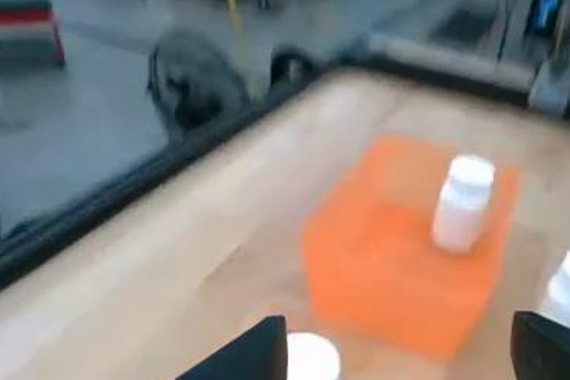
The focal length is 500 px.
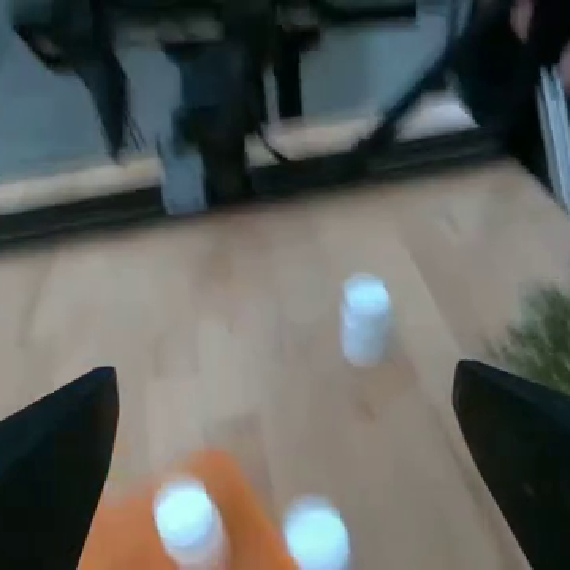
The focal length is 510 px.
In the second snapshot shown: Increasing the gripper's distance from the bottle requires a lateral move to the right.
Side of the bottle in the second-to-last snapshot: right.
